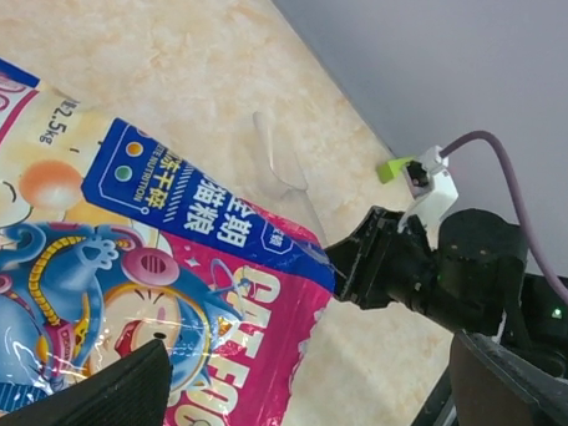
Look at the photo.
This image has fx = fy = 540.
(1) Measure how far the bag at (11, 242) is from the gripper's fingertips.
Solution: ~257 mm
